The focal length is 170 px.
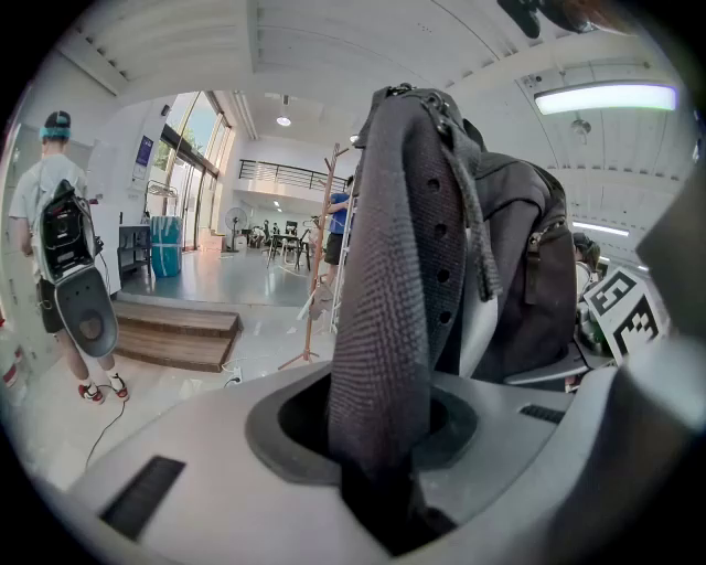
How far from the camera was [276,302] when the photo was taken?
5.875ft

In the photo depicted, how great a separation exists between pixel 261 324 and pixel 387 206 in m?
2.016

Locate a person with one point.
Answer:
(50,173)

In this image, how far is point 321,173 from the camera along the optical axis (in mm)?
6010

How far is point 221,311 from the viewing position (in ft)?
4.875

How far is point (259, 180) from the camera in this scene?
211.75 inches

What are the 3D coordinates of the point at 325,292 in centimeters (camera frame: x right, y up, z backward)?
(-19.7, -8.3, -109.0)

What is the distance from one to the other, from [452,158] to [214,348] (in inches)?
69.31

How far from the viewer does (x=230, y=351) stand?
1230mm

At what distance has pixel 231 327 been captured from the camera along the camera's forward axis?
51.97 inches

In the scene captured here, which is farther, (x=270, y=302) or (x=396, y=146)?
(x=270, y=302)

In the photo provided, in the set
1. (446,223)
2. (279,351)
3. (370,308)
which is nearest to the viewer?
(370,308)

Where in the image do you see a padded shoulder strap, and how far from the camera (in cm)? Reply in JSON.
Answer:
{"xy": [392, 320], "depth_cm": 5.9}

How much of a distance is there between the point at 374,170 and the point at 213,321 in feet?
6.228

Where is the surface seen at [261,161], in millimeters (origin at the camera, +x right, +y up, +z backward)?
(-3652, 4646, -5171)

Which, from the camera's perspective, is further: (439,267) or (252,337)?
(252,337)

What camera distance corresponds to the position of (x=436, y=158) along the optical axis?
3.21 inches

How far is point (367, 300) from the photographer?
0.063 meters

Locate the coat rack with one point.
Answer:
(320, 232)
